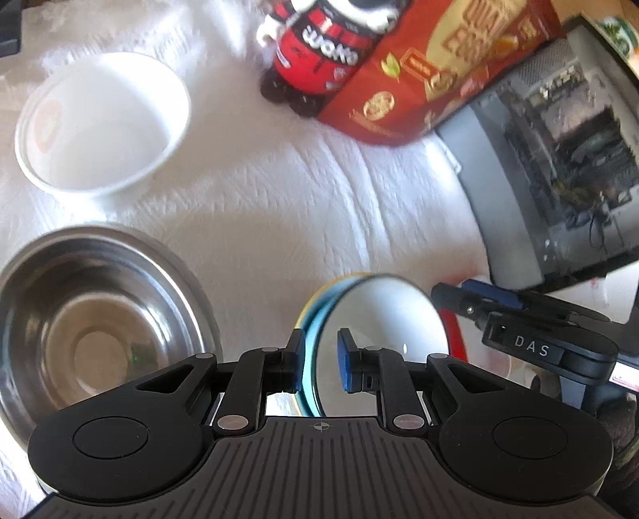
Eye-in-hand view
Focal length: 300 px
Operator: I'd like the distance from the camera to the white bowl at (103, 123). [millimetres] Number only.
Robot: 211
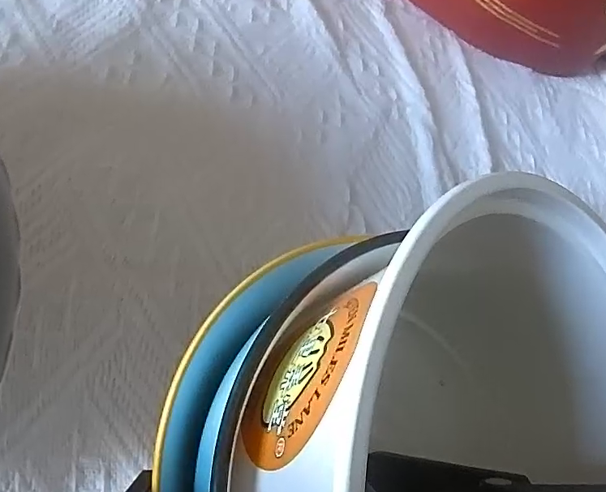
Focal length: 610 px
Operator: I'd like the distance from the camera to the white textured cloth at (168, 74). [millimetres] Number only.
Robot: 258
